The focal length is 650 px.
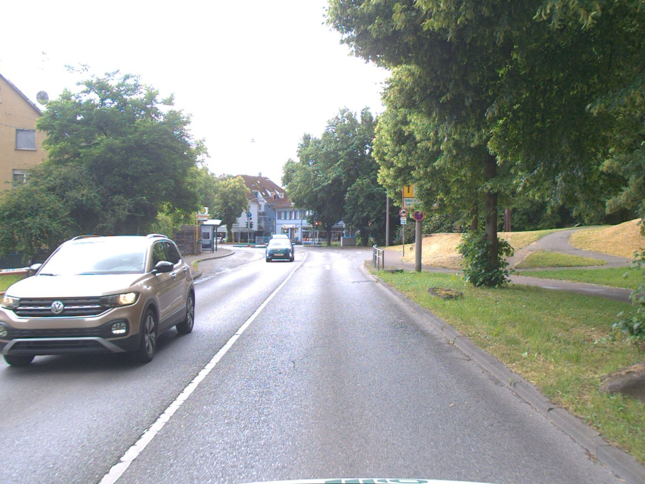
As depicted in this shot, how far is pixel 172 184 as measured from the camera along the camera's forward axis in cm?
2443

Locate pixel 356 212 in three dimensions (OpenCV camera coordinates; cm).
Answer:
(416, -345, 7938)

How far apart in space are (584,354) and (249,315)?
23.8 ft

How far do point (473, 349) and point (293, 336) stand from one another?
9.90 feet

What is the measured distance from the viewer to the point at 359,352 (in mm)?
8819

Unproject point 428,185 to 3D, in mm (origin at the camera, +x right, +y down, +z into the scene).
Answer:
(3083, -1558, 18872)

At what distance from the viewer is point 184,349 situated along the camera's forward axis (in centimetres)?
913

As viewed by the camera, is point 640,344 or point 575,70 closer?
point 640,344

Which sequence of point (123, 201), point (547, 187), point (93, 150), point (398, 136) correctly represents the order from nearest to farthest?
point (547, 187), point (398, 136), point (123, 201), point (93, 150)

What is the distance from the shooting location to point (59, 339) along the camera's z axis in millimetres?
8205

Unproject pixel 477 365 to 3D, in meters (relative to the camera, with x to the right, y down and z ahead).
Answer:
(1.86, 1.41, 7.75)

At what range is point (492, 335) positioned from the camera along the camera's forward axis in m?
9.54

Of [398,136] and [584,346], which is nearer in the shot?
[584,346]

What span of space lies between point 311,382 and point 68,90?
882 inches

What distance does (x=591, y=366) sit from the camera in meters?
6.50

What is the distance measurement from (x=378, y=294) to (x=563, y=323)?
7.45 metres

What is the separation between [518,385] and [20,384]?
17.1ft

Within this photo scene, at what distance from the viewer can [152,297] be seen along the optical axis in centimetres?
856

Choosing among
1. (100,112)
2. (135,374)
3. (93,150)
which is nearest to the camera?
(135,374)

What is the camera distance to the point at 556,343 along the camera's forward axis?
8.81 meters

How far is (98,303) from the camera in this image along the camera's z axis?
8091 mm

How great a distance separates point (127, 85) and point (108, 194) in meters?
4.70

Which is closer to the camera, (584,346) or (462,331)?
(584,346)
